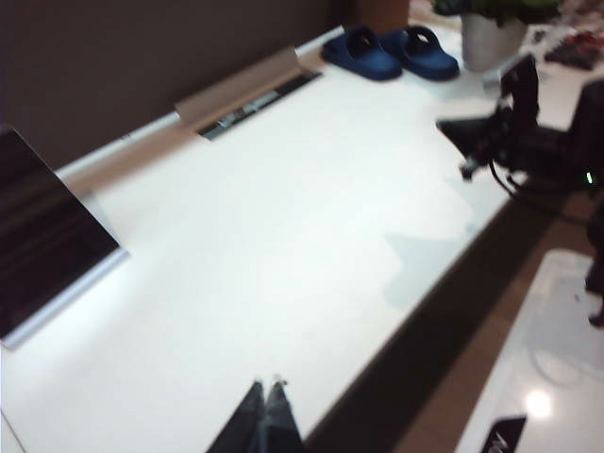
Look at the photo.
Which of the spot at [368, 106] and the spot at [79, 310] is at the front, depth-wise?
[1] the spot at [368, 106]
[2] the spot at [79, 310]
2
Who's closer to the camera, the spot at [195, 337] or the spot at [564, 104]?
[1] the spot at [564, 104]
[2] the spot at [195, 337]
2
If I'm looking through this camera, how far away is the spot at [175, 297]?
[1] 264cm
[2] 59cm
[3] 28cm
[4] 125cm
2
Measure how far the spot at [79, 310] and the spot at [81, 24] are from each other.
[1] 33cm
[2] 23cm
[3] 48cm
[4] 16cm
3
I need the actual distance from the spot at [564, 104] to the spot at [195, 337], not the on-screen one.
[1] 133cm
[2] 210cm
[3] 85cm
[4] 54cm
3
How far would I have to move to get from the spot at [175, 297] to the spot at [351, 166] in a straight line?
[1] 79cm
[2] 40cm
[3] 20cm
2
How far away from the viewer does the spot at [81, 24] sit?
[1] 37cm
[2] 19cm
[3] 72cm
3
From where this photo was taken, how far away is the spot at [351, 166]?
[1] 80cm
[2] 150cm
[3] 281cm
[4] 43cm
1
